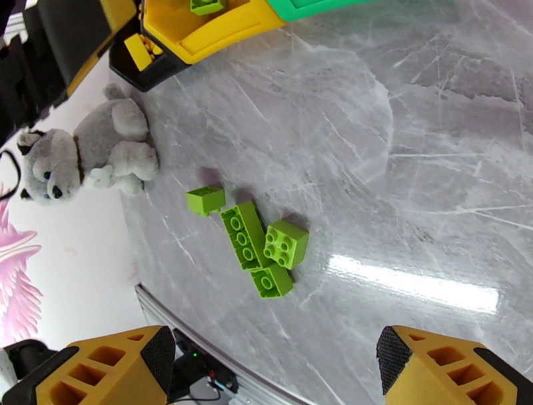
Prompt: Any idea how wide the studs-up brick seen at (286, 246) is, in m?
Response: About 0.039 m

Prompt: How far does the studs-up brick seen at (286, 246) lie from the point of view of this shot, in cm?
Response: About 23.7 cm

